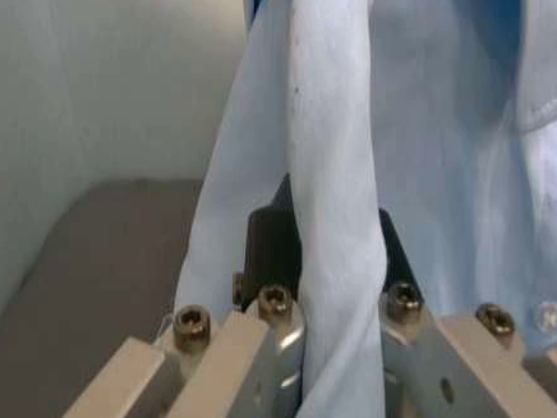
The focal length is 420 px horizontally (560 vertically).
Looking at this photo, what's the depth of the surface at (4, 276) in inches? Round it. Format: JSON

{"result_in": 22}

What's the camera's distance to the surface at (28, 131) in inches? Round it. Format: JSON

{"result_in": 22}

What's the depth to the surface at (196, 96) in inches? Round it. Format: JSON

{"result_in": 24}

